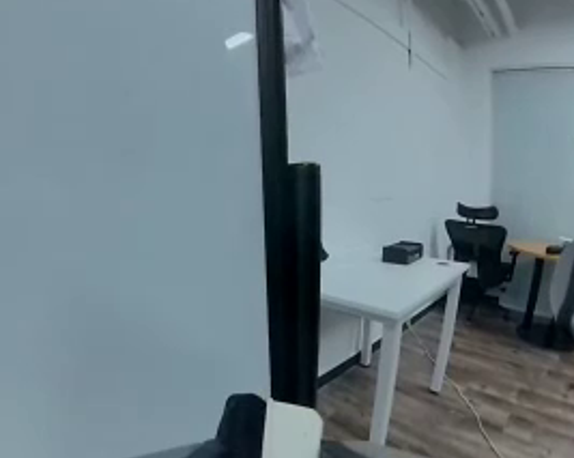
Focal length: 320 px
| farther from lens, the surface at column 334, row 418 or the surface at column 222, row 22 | the surface at column 334, row 418 |
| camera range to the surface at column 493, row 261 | 258 centimeters |
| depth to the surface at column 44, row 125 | 11 centimeters |
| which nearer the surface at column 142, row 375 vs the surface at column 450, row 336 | the surface at column 142, row 375 |
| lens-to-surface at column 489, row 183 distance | 308 centimeters |
